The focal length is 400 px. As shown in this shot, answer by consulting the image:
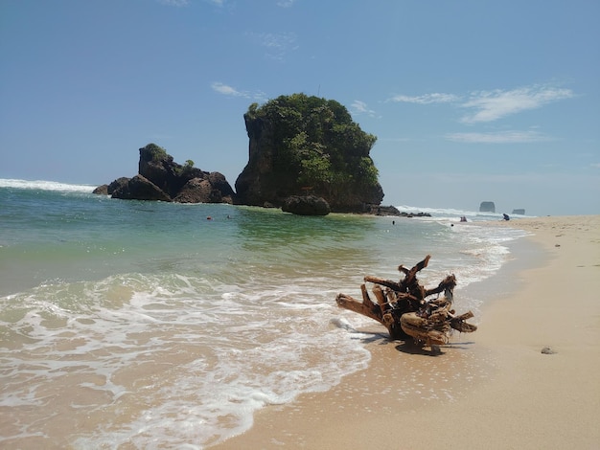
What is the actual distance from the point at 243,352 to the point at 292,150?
59212 millimetres

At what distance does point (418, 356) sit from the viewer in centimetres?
495

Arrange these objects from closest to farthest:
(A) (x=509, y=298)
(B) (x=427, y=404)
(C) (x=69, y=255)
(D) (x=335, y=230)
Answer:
(B) (x=427, y=404)
(A) (x=509, y=298)
(C) (x=69, y=255)
(D) (x=335, y=230)

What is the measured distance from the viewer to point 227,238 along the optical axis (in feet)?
59.4

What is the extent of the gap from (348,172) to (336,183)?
3885 mm

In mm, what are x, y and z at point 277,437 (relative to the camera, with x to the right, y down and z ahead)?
(-173, 1632, 3072)

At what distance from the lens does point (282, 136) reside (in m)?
64.8

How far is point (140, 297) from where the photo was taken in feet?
24.8

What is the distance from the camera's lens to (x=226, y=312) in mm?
6957

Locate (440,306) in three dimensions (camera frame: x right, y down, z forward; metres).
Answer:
(1.98, 1.16, 5.64)

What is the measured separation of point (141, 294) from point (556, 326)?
7.17 meters

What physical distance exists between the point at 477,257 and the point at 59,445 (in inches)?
611

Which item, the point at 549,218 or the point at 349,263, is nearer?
the point at 349,263

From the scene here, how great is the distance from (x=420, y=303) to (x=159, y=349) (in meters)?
3.60

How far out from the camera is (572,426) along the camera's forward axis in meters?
3.14

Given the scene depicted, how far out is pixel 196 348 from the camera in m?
5.10

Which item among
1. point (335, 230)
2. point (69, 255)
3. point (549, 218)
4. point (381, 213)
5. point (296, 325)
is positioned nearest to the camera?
point (296, 325)

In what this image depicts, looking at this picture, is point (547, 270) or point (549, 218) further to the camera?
point (549, 218)

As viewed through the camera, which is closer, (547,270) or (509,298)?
(509,298)

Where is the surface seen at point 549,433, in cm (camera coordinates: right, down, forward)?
(190, 159, 305)

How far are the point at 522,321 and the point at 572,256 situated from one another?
10435 millimetres

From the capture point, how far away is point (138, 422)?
326 cm

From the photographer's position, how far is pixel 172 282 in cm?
876
